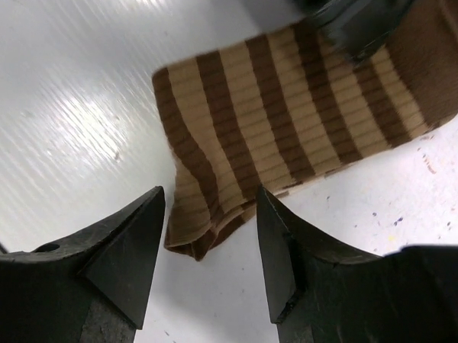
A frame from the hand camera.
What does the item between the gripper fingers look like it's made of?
Soft woven or knit fabric

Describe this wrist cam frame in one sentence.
A black two-finger gripper is over a folded brown and tan striped cloth on a speckled white surface, with a blurry dark object at the top.

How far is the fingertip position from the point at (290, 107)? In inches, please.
2.4 inches

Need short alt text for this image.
Gripper above folded striped cloth

